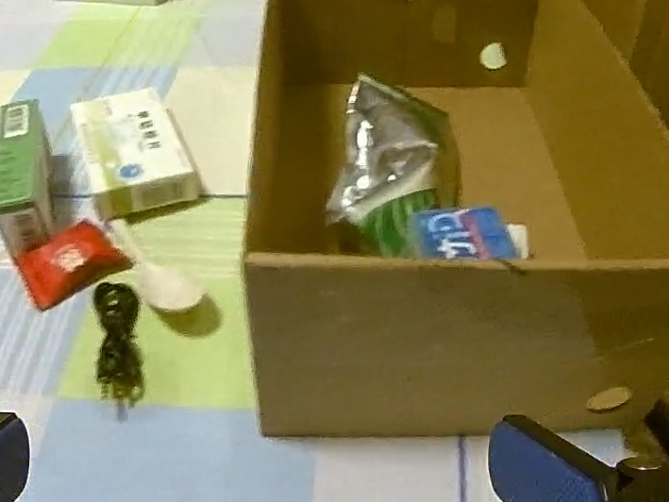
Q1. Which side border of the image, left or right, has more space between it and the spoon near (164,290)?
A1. right

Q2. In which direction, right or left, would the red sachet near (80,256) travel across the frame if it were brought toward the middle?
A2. right

